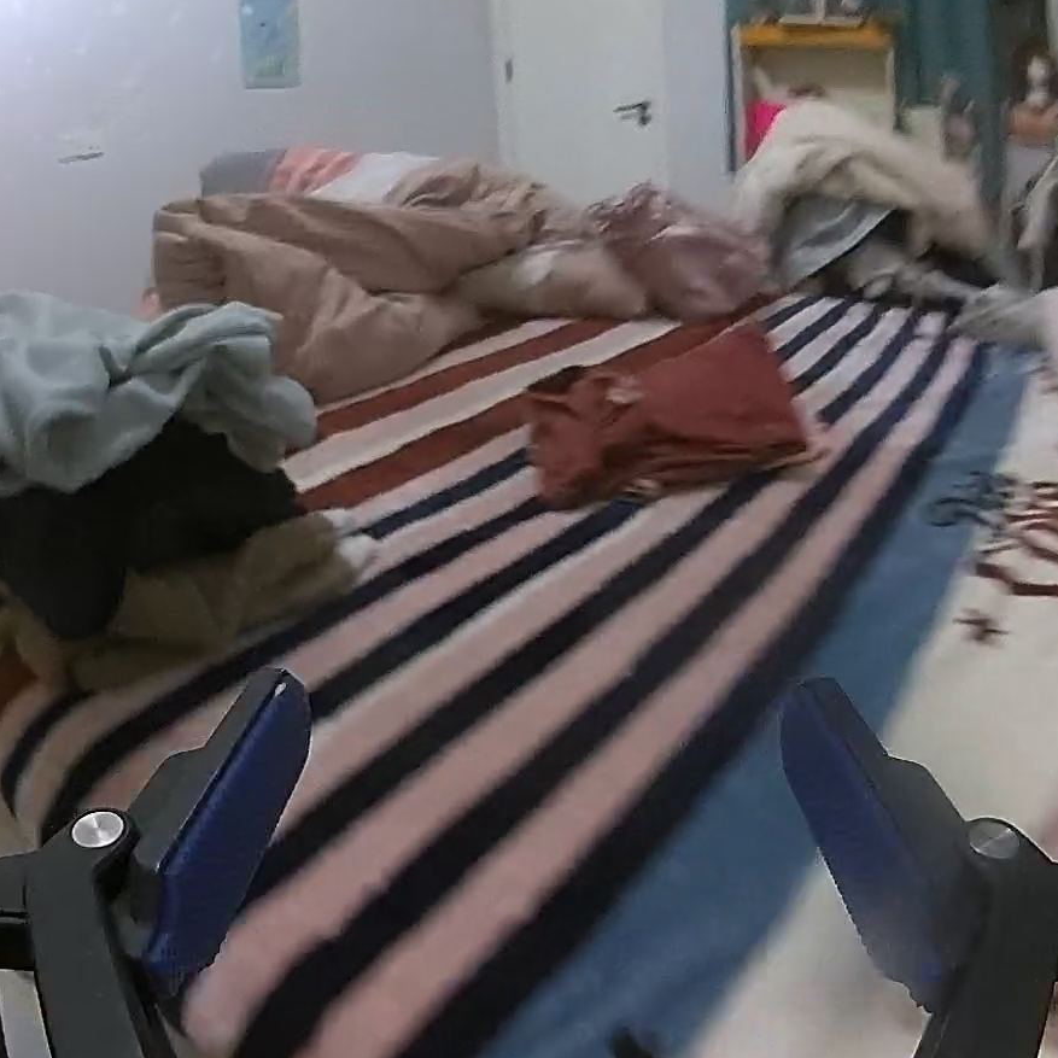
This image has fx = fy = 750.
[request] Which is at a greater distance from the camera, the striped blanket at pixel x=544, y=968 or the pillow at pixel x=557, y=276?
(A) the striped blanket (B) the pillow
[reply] (B)
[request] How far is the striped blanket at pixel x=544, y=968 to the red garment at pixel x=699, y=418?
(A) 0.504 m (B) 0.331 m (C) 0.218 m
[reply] (A)
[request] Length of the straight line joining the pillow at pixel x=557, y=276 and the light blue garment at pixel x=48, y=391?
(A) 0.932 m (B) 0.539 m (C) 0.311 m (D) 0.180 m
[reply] (A)
